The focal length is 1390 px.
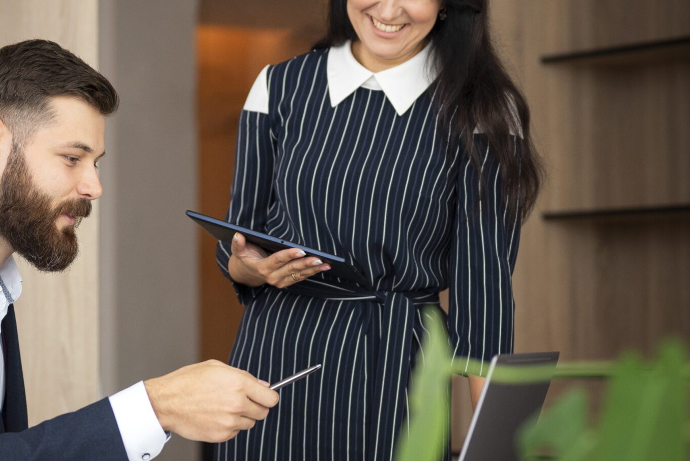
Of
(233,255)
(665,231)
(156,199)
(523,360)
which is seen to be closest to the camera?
(523,360)

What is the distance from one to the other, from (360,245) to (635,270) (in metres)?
2.37

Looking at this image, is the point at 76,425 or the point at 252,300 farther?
the point at 252,300

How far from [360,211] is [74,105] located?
0.51 metres

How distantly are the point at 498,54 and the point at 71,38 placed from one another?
92 cm

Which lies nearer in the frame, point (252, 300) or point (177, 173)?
point (252, 300)

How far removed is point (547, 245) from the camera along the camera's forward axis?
169 inches

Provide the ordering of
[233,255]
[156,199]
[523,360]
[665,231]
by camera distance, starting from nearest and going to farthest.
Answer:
[523,360], [233,255], [665,231], [156,199]

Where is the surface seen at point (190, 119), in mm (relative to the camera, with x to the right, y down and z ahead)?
(-587, -421, 5266)

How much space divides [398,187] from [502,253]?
0.19 metres

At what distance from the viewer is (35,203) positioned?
6.09 ft

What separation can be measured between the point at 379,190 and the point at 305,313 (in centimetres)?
23

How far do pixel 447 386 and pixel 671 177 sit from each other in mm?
3645

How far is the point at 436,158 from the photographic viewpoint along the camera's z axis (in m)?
2.21

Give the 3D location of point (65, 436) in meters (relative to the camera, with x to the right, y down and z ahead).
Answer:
(-0.29, 0.22, 1.46)

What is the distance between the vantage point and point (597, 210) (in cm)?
424

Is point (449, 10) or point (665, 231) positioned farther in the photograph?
point (665, 231)

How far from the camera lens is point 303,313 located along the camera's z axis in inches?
86.7

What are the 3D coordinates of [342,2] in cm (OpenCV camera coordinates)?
(0, -39, 235)

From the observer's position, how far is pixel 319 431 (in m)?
2.16

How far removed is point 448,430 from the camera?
213 centimetres

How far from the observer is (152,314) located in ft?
17.0

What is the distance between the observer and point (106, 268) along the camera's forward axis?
5095 millimetres
